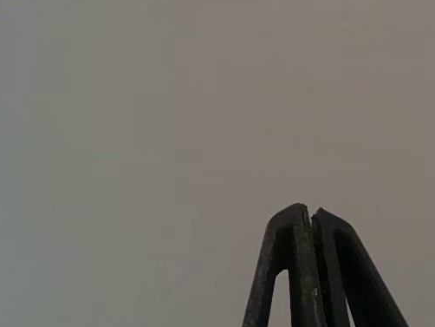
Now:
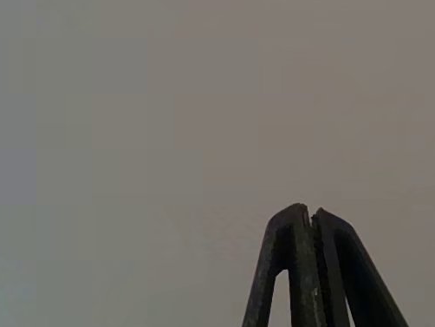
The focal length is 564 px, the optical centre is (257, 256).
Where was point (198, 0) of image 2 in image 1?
[196, 3]
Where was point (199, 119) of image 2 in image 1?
[200, 121]
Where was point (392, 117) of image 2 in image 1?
[392, 116]
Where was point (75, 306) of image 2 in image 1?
[81, 309]
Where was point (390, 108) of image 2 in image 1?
[391, 107]
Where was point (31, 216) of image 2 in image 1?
[35, 220]
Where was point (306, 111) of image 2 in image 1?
[306, 111]
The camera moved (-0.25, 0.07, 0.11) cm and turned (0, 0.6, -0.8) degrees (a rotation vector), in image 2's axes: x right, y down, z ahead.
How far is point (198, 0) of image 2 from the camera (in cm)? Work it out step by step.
In image 1: (196, 3)
Lens distortion: small
With the camera's turn undone = (196, 3) rotated by (0, -0.6, 0.8) degrees = (194, 2)
Disparity in x = 194 - 198 = -4 px, too small to triangulate
Estimated depth: about 40.0 cm
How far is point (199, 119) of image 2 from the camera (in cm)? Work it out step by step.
In image 1: (200, 121)
Lens distortion: small
With the camera's turn undone = (200, 121) rotated by (0, -0.6, 0.8) degrees = (196, 120)
Disparity in x = 196 - 199 = -3 px, too small to triangulate
Estimated depth: about 46.7 cm
